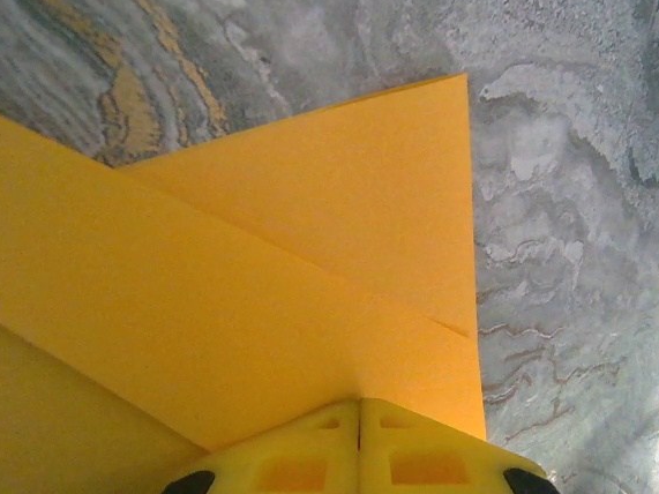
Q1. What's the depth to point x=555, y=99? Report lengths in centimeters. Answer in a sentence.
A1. The camera sees point x=555, y=99 at a depth of 10.8 centimeters.

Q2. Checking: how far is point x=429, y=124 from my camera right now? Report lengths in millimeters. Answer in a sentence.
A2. The distance between the lens and point x=429, y=124 is 83 millimeters.

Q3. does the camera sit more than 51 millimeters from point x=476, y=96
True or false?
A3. true

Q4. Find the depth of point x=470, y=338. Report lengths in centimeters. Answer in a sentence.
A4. The depth of point x=470, y=338 is 10.8 centimeters.

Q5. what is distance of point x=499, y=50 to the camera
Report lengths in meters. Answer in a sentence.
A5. The range from the camera to point x=499, y=50 is 0.092 meters.

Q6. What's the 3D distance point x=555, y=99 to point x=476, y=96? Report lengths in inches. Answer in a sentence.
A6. A straight line from point x=555, y=99 to point x=476, y=96 would be 1.2 inches long.

